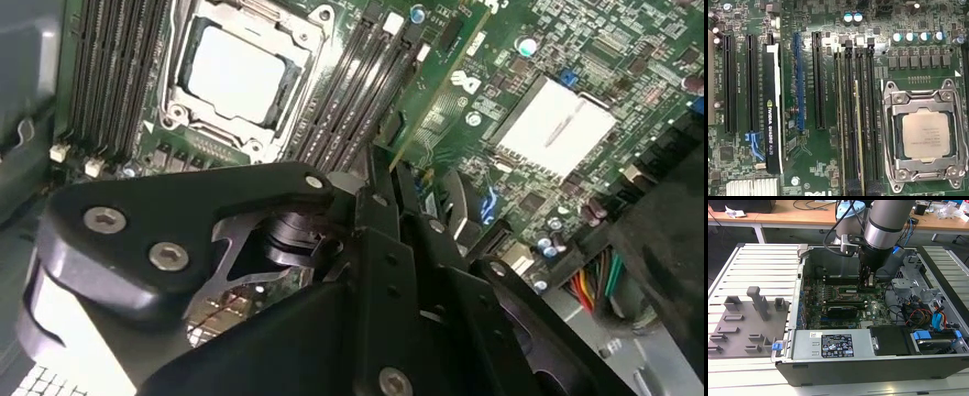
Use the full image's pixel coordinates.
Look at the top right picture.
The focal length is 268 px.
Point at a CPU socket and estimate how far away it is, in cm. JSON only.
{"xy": [925, 133], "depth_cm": 24.4}
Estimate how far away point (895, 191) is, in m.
0.244
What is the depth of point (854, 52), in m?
0.249
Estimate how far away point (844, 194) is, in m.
0.238
